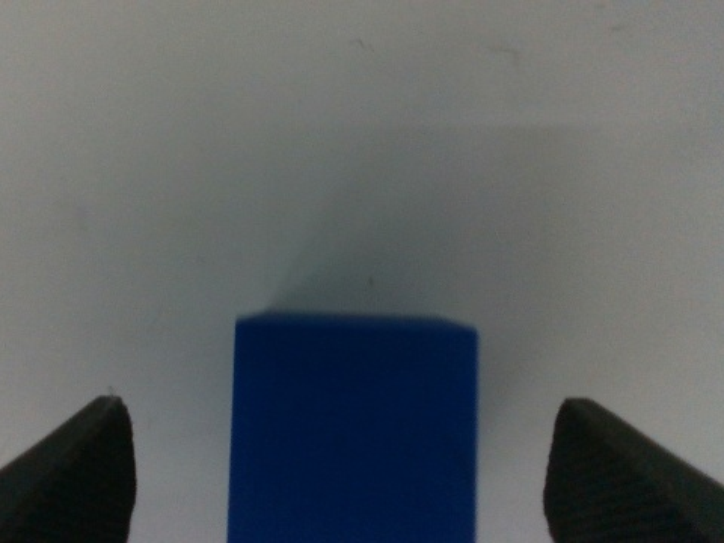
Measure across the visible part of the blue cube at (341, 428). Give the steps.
Real size ≈ 4.8 cm
Endpoints: (231, 427), (475, 430)
Apparent size = √((475 - 231)² + (430 - 427)²) = 244 px
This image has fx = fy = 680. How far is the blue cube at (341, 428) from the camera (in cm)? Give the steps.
Distance = focal length · real size / apparent size = 680 · 4.8 / 244 = 13.4 cm
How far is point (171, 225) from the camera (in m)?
0.19
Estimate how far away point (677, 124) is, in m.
0.18
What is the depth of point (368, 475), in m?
0.13
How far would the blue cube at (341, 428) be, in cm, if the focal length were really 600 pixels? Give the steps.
Distance = focal length · real size / apparent size = 600 · 4.8 / 244 = 11.8 cm
